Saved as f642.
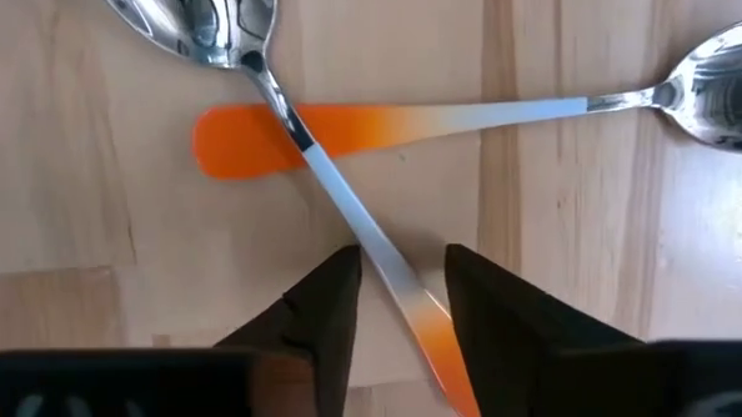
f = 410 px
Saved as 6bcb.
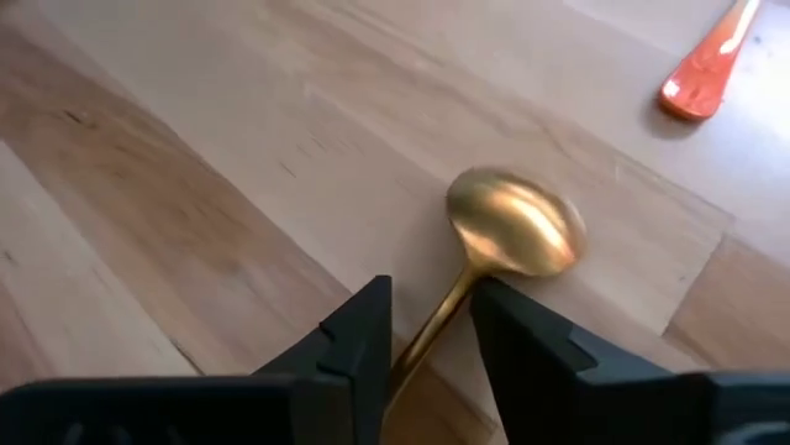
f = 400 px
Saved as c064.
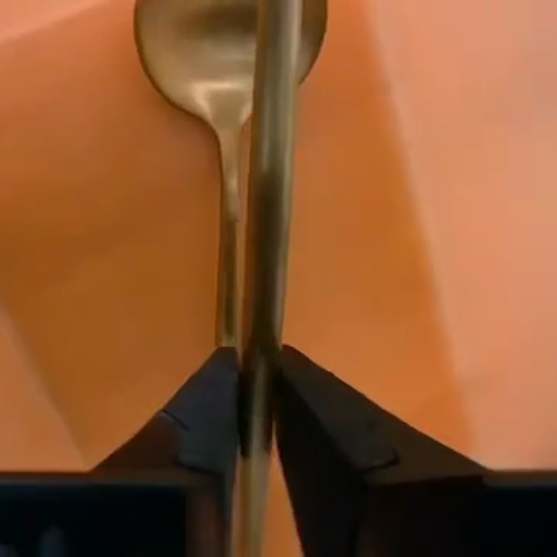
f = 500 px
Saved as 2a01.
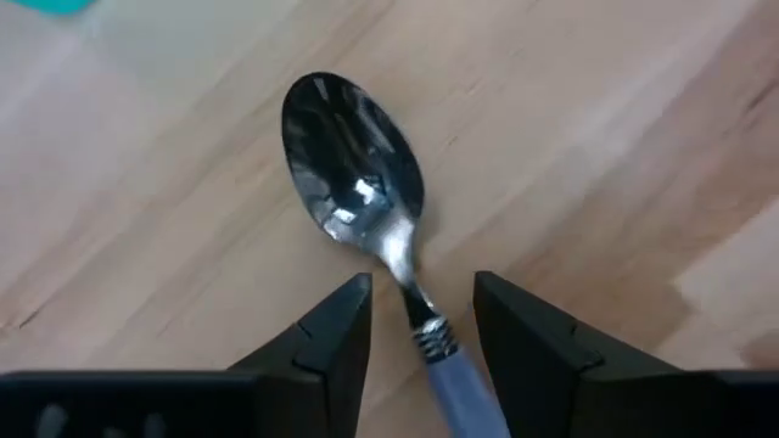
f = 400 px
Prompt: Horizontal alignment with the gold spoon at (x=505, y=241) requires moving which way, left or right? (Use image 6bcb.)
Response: Right

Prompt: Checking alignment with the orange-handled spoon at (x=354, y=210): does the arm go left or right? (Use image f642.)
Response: Left

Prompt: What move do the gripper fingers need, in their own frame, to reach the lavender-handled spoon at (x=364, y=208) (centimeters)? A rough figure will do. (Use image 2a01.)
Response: Left by 2 cm / up by 2 cm / forward by 1 cm

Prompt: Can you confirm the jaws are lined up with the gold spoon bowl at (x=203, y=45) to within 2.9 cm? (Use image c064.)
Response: No

